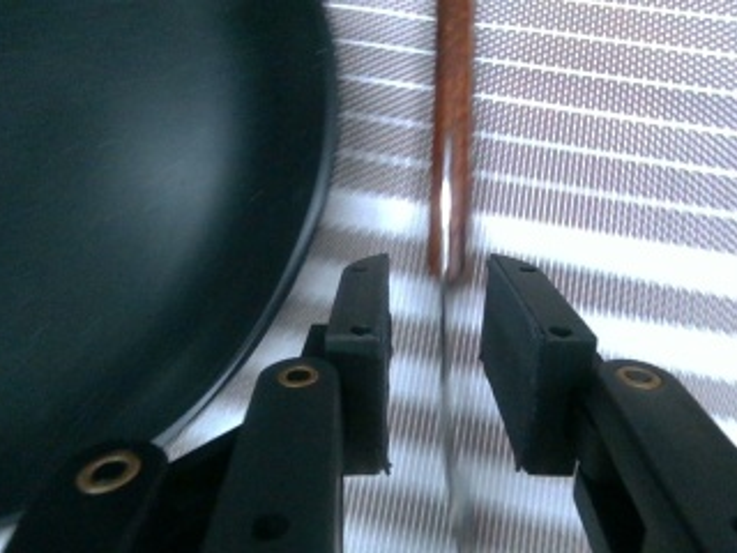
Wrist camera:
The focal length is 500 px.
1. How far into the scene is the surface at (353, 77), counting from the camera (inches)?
6.2 inches
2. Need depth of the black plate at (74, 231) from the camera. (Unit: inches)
5.8 inches
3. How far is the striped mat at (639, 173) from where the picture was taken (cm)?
14.1 centimetres
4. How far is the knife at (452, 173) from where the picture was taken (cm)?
14.2 centimetres
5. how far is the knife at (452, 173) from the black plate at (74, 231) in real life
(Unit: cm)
11.0 centimetres
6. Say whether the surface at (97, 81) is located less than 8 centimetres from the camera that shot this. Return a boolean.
False
